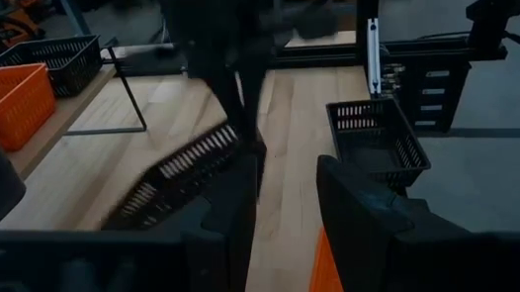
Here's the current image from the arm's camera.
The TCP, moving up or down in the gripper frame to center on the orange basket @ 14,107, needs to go 0.064 m down.
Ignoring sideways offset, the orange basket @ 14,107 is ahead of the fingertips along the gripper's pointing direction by 0.265 m.
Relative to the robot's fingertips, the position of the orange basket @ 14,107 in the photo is higher.
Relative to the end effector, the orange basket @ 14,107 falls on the left.
